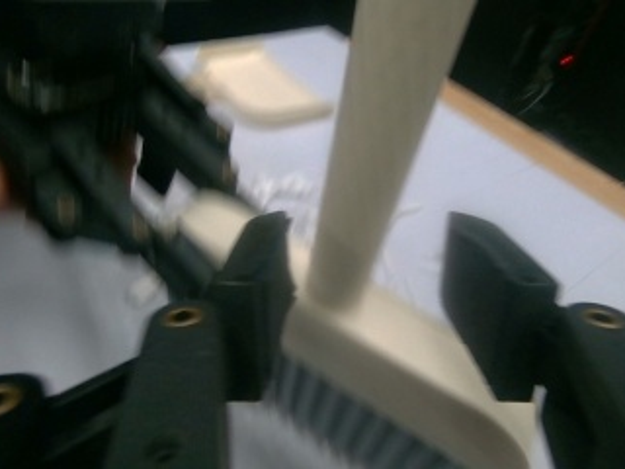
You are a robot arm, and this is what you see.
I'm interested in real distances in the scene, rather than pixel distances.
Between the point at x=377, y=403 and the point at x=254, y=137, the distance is 344 millimetres.
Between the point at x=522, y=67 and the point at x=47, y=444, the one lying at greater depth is the point at x=522, y=67.
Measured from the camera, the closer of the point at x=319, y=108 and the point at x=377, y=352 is the point at x=377, y=352.
